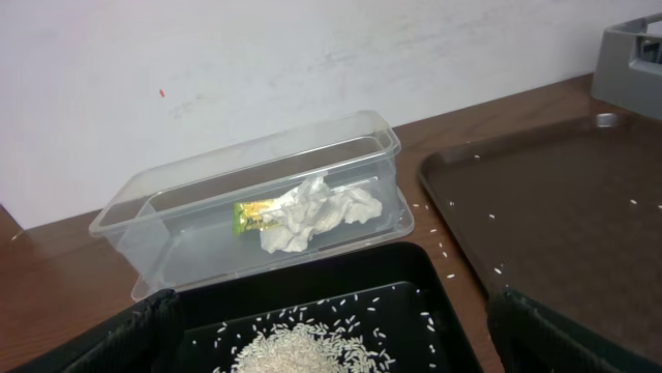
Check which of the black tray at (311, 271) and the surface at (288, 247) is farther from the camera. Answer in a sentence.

From the camera's viewpoint, the farther of the black tray at (311, 271) and the surface at (288, 247) is the surface at (288, 247).

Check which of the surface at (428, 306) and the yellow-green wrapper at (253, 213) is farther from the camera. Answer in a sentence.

From the camera's viewpoint, the farther of the surface at (428, 306) and the yellow-green wrapper at (253, 213) is the yellow-green wrapper at (253, 213).

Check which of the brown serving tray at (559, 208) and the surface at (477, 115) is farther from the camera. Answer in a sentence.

From the camera's viewpoint, the farther of the brown serving tray at (559, 208) and the surface at (477, 115) is the surface at (477, 115).

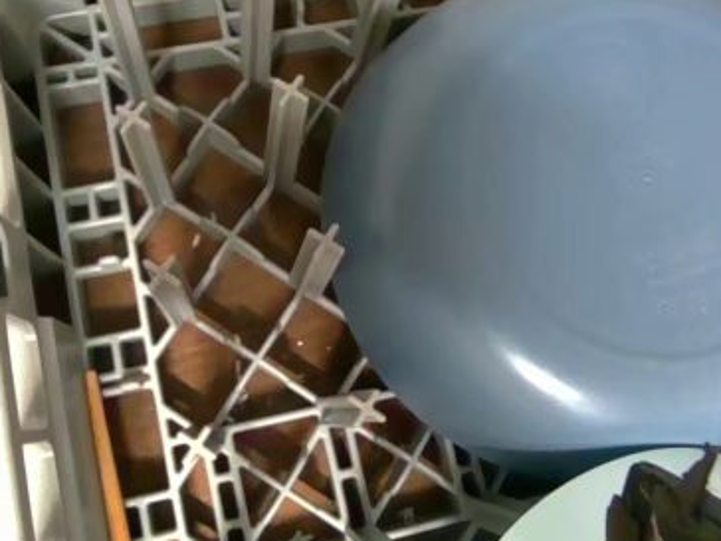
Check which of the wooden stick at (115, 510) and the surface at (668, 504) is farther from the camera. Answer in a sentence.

From the camera's viewpoint, the farther of the wooden stick at (115, 510) and the surface at (668, 504) is the wooden stick at (115, 510).

